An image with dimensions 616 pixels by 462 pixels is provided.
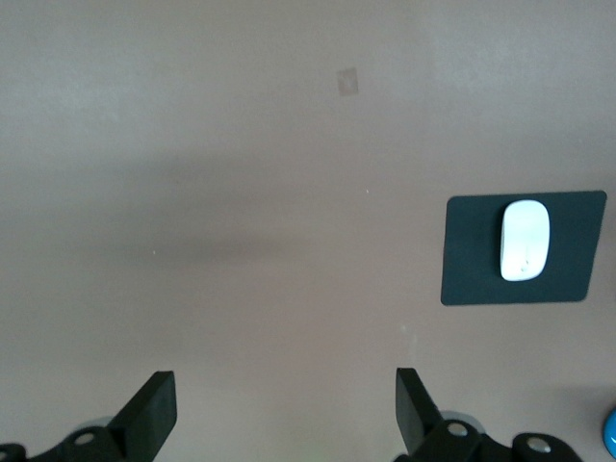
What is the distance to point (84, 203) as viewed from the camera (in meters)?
0.502

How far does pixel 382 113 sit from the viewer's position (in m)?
0.455

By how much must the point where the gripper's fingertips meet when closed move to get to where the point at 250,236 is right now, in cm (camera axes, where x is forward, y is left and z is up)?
(34.5, 7.2, 6.1)

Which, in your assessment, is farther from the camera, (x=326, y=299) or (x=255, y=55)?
(x=326, y=299)

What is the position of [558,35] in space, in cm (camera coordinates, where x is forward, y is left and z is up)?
(42.3, -28.3, 22.9)

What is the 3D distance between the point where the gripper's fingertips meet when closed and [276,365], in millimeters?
437

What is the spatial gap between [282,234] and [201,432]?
382 mm

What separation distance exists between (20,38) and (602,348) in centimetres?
88.3

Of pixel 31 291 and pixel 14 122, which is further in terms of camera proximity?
pixel 31 291

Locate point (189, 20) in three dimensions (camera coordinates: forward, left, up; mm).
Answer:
(428, 141, 248)

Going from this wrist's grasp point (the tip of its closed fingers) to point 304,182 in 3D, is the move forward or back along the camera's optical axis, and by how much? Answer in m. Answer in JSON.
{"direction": "forward", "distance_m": 0.320}

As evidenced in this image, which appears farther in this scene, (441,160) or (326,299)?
(326,299)

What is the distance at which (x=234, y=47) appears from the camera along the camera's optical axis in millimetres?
436

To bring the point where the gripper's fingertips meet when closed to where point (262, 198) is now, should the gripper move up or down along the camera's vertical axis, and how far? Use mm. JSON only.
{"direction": "up", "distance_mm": 110}

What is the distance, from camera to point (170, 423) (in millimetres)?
143

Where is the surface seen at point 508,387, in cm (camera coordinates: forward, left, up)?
(57.9, -30.9, -23.8)

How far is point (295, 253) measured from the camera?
1.694 feet

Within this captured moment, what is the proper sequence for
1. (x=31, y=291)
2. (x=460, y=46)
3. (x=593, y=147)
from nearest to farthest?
(x=460, y=46) → (x=593, y=147) → (x=31, y=291)

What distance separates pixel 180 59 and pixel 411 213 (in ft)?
1.130

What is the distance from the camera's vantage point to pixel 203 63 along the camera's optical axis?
17.41 inches

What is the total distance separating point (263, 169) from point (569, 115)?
38.2cm

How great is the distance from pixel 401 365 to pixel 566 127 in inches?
15.46

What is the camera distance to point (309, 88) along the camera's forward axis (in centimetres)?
44.8

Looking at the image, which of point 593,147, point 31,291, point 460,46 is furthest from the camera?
point 31,291

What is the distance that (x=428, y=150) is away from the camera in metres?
0.468

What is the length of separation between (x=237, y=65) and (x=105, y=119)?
0.182 metres

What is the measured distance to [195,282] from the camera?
53.5 cm
